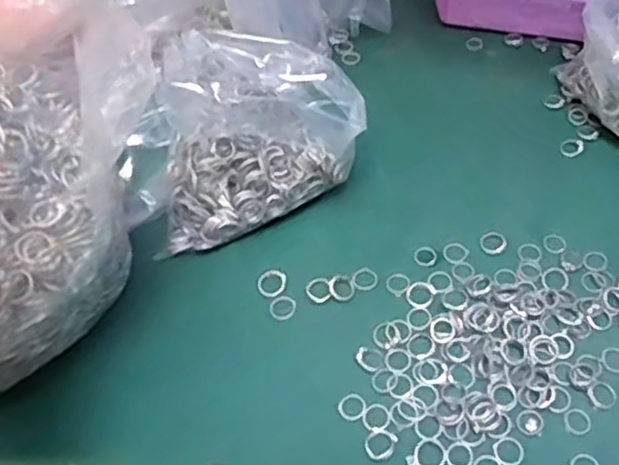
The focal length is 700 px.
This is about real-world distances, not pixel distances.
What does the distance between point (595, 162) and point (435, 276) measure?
0.213 meters

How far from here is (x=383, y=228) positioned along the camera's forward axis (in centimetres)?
62.5

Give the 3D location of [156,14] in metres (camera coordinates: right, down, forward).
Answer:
(-0.160, -0.232, 0.759)

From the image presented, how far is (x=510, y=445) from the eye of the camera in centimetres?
49.2

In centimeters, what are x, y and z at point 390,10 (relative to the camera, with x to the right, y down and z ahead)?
(9.4, -25.7, 78.6)

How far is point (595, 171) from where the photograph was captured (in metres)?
0.645

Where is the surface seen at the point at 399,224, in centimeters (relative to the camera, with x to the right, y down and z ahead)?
(8.2, -0.8, 62.7)

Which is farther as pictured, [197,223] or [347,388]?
[197,223]

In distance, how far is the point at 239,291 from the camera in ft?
1.939

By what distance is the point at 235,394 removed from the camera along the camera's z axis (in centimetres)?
53.8

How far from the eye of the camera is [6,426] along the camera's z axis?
518 millimetres

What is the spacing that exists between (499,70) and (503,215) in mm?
208

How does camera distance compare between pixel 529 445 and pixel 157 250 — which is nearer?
pixel 529 445

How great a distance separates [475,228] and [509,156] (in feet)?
0.335

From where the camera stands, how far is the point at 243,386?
1.776 feet

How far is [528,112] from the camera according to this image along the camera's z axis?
705mm

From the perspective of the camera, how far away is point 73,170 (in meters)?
0.489

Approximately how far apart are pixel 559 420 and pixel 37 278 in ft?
1.178

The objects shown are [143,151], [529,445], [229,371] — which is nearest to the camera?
[529,445]

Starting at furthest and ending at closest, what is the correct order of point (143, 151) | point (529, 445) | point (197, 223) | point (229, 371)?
point (143, 151) > point (197, 223) > point (229, 371) > point (529, 445)

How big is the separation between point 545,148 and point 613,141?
0.069m

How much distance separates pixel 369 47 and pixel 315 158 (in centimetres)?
22.4

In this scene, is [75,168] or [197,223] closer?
[75,168]
